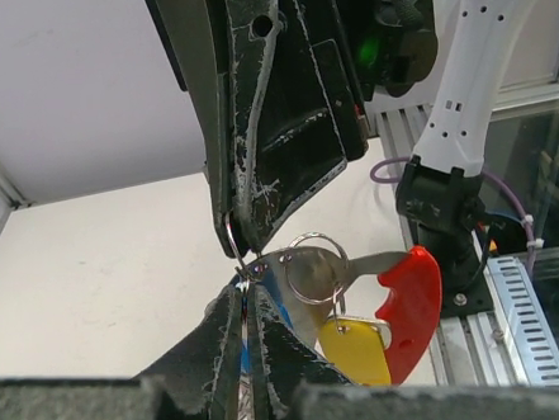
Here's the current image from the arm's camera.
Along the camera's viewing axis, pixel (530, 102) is 80 centimeters out.
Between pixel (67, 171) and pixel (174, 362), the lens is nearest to pixel (174, 362).
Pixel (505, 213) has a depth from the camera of 66 centimeters.
